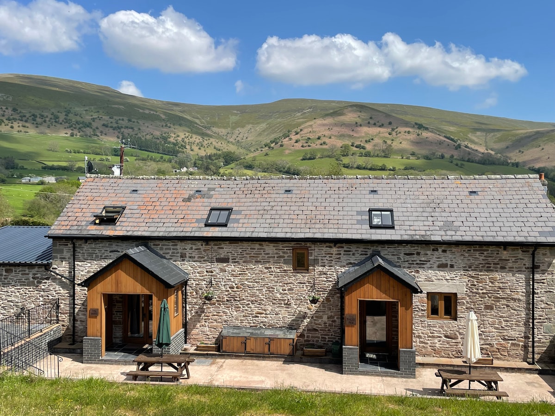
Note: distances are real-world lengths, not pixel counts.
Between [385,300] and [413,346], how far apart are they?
2963 mm

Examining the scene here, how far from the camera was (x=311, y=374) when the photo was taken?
14.5 metres

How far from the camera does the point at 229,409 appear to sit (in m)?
10.9

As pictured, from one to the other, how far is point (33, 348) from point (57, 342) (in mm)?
1593

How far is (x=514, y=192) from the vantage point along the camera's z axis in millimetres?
17531

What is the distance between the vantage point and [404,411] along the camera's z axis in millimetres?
11102

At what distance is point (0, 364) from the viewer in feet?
46.1

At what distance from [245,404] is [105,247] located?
31.1 ft

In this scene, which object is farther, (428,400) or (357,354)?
(357,354)

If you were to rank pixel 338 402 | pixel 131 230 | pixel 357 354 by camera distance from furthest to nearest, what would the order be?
pixel 131 230
pixel 357 354
pixel 338 402

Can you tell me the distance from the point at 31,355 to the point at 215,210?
8.84 m

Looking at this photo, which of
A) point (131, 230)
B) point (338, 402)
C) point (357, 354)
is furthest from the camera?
point (131, 230)

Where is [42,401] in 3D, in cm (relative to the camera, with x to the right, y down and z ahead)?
(-630, 519, 1105)

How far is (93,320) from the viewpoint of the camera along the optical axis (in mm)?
15711

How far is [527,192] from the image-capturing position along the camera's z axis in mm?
17344

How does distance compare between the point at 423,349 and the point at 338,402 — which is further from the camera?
the point at 423,349

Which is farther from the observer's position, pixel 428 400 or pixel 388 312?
pixel 388 312

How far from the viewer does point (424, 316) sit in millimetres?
15984

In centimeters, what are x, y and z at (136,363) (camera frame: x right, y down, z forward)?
(-527, 582, 1541)

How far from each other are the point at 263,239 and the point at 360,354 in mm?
5943

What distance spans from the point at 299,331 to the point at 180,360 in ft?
16.7

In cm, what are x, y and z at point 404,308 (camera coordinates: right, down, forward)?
(451, 359, 1464)

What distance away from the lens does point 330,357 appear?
51.9 feet
